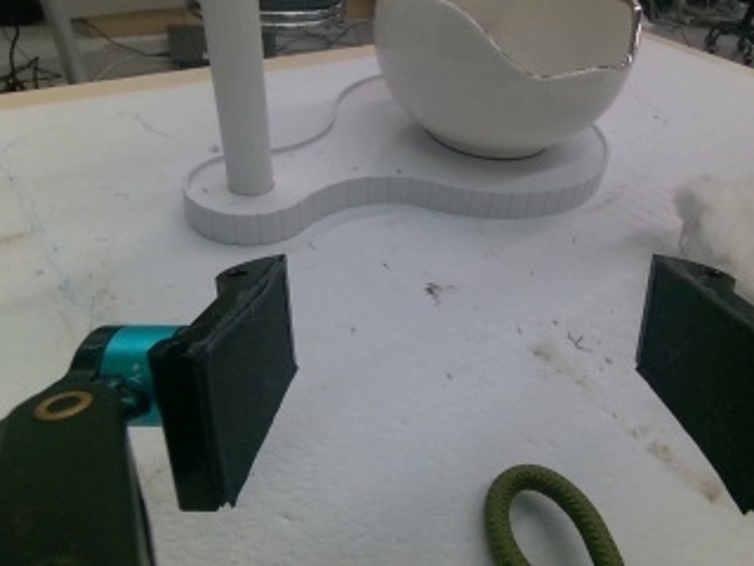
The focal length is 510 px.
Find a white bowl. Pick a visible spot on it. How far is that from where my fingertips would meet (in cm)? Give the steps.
Where the fingertips would meet: at (465, 317), depth ≈ 11.4 cm
White bowl: at (507, 69), depth ≈ 22.1 cm
Ahead = object depth − fingertip depth = 22.1 − 11.4 = 10.7 cm
Right of the fingertips ≈ 2.7 cm
Down from the fingertips ≈ -10.0 cm
Straight-line distance = √(ahead² + right² + down²) = √(10.7² + 2.7² + (-10.0)²) = 14.9 cm
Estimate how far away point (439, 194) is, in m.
0.26
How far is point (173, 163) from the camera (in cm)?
26.4
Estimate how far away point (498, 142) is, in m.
0.26
